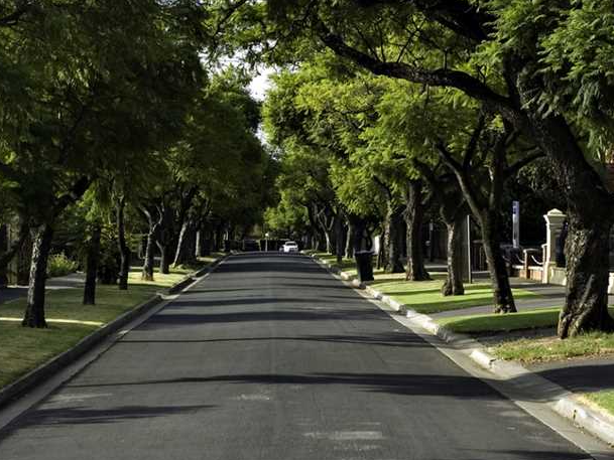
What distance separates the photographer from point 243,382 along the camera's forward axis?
13.4 m

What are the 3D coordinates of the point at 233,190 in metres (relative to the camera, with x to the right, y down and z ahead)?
(-3.88, -2.07, 52.96)

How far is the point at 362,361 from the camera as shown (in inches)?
621

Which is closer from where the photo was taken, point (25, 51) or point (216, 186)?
point (25, 51)

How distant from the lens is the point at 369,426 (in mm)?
10234

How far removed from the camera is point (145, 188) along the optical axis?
17817 millimetres

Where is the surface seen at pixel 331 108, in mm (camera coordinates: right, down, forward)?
(797, -4040, 33482)

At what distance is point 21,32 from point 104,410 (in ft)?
15.2

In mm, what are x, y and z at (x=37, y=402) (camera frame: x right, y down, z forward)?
(-3340, 2141, 12359)

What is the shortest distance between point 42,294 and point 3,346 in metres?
3.81

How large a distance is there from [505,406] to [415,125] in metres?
13.4

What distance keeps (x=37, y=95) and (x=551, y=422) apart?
332 inches

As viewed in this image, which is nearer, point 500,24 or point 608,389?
point 608,389

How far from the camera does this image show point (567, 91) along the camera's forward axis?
13586mm

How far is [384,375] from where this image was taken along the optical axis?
14211 millimetres

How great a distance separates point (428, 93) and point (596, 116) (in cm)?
1067

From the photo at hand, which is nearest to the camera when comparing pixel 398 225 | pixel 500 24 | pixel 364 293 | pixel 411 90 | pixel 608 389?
pixel 608 389

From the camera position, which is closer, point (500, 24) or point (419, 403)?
point (419, 403)

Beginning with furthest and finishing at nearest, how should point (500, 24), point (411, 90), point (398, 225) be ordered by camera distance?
1. point (398, 225)
2. point (411, 90)
3. point (500, 24)

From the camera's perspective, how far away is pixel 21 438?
394 inches

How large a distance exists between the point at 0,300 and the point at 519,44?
18.4 metres

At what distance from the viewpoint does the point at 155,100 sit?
16.1 metres

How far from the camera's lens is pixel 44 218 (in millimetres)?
14755
